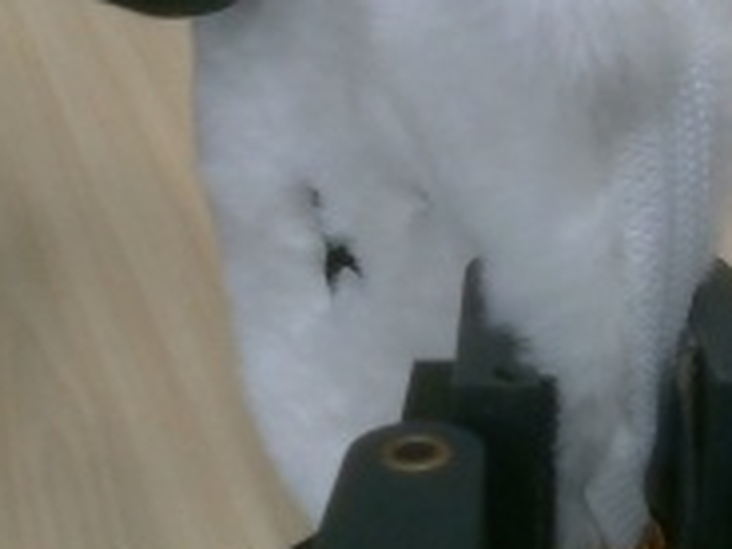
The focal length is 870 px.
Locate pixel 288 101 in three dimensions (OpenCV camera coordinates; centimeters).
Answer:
(-1.0, -2.4, 12.4)

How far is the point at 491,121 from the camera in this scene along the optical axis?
0.275 ft

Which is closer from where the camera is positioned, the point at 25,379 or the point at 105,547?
the point at 105,547

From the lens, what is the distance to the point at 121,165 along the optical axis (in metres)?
0.36

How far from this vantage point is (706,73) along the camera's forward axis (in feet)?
0.27

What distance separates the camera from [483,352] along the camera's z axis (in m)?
0.08

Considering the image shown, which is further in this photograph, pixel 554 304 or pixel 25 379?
pixel 25 379

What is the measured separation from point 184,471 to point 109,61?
206 mm

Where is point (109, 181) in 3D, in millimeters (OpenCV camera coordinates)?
(-97, -37, 354)

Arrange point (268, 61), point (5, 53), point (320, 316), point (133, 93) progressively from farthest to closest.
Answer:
point (5, 53) → point (133, 93) → point (320, 316) → point (268, 61)

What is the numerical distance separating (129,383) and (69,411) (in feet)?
0.07

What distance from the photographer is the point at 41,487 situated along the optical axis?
28.5cm

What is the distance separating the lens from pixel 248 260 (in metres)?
0.15

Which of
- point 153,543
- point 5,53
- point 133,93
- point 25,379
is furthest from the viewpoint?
point 5,53

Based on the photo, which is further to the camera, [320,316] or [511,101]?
[320,316]

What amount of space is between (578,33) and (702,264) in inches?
1.08

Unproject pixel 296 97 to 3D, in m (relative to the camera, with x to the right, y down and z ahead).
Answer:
(-0.009, -0.025, 0.123)

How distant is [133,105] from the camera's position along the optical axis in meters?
0.38

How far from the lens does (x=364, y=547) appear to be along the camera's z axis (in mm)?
60

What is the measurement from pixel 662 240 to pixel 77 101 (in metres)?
0.35

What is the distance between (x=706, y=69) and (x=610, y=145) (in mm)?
13

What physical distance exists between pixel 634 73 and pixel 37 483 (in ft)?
0.83

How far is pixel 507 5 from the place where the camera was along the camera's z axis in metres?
0.08
